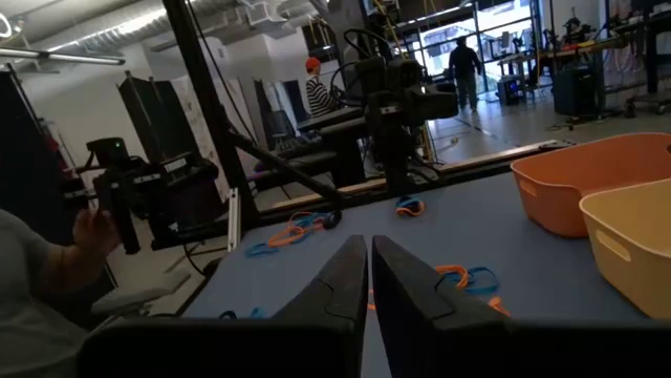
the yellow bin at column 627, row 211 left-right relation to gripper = right
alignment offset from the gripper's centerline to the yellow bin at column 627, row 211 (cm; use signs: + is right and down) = (29.4, 9.0)
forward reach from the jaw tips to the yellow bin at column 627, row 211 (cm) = 23.0
